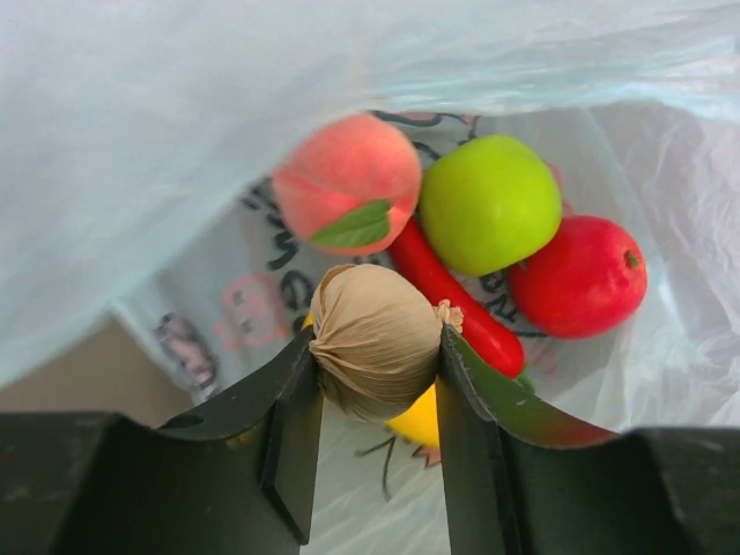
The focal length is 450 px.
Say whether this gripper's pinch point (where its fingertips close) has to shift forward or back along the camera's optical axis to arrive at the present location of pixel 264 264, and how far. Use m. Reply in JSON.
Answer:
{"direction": "forward", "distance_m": 0.087}

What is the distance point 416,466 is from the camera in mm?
253

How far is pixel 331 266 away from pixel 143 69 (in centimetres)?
12.8

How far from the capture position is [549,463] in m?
0.048

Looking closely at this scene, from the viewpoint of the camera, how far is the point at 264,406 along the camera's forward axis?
3.34 inches

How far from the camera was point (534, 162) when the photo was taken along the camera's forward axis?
24.9cm

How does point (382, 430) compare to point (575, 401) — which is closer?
point (382, 430)

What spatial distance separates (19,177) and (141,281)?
2.52 inches

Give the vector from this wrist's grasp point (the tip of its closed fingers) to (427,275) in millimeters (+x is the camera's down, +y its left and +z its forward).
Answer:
(-21, -32, 114)

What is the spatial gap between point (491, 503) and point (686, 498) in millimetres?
40

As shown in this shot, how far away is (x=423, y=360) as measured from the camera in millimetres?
130

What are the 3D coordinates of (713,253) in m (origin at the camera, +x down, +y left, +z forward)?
(-0.022, -0.294, 0.384)

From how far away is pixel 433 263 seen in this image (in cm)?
26.5

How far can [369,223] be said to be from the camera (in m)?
0.225

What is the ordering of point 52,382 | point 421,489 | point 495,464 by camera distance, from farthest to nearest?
1. point 421,489
2. point 52,382
3. point 495,464

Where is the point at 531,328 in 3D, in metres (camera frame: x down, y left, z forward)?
(0.033, -0.108, 0.305)

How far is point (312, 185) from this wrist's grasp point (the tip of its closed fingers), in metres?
0.102

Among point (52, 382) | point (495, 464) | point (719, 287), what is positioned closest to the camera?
point (495, 464)

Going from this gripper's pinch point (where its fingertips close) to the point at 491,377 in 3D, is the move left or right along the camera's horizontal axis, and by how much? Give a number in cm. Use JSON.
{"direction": "right", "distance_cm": 2.6}

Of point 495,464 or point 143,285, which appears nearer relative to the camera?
point 495,464

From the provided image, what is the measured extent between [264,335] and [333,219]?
2.68 inches

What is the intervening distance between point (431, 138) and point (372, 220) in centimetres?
9.9

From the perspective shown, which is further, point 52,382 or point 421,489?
point 421,489

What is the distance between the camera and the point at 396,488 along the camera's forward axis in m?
0.249

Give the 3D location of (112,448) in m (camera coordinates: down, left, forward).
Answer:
(0.014, 0.021, 0.038)

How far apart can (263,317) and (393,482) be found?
114 millimetres

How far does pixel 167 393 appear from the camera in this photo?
0.227 meters
